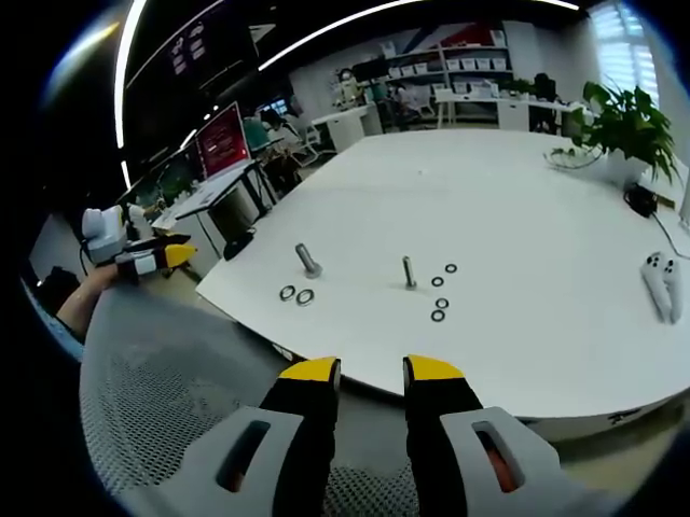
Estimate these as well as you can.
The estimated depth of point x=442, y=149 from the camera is 0.771 m.
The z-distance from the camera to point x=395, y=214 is 0.508 m.
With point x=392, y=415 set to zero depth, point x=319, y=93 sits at 4.560 m.
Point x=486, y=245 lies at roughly 0.361 m from the camera.
